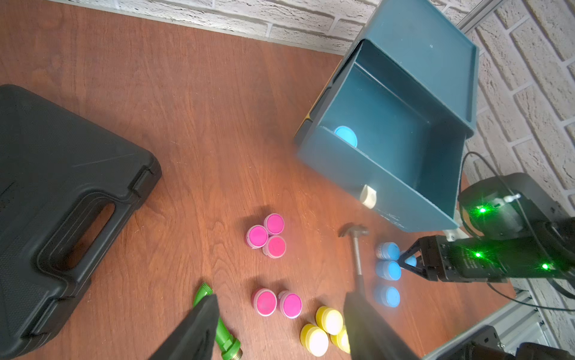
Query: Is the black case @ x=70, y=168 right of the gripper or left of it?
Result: Left.
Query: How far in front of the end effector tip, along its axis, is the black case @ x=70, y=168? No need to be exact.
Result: 16 cm.
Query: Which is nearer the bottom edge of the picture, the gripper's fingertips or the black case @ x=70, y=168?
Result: The gripper's fingertips.
